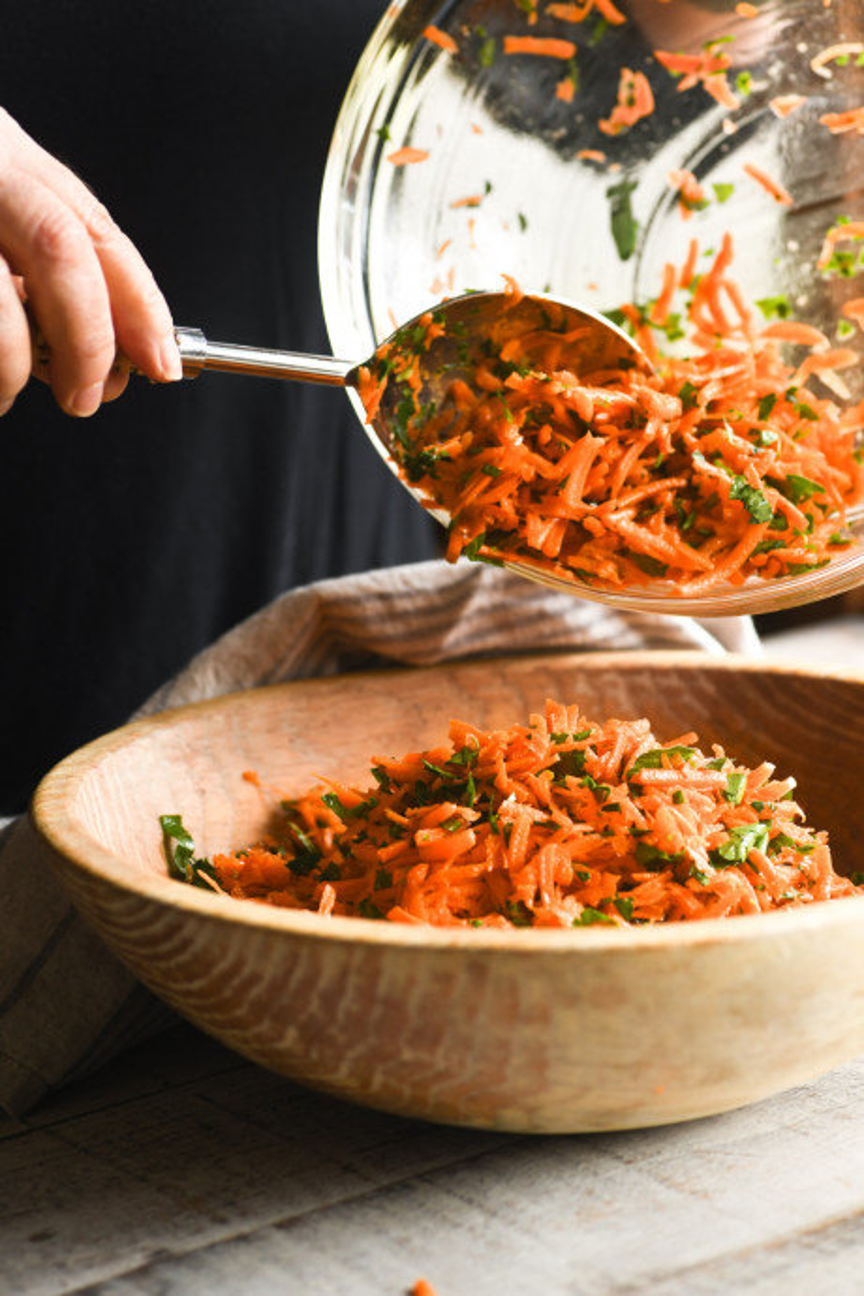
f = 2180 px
Input: Estimate the camera's range to the spot at 673,489. Report lengths in centimetres. Leave out the unit.
Output: 74
Input: What's the as-the-crow-flies distance from the metal spoon handle at pixel 258,361 to the chopped green herb at pixel 622,218? Report lengths in centimetres. Leave out the unit.
Output: 19
Input: What is the Euclidean distance between the spot at 673,489 and the spot at 511,30? Report lengths in centimetres. Leave out the unit.
Output: 19
Input: Any idea how far the spot at 838,1013 is from the spot at 821,953? Report lengths in centimetres. Leave out the unit.
Output: 2
Input: Depth comparison between the metal spoon handle at pixel 258,361 and the chopped green herb at pixel 622,218: which is farther?
Output: chopped green herb
Input: Tell me the distance from the camera to the spot at 511,30. Report lengths in centimetres. Leave out the unit.
Output: 80
